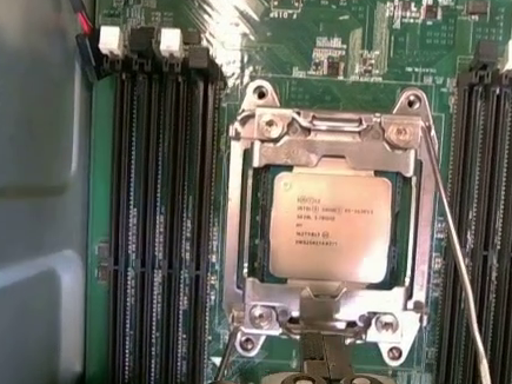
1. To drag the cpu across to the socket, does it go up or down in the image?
up
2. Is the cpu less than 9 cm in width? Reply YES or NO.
YES.
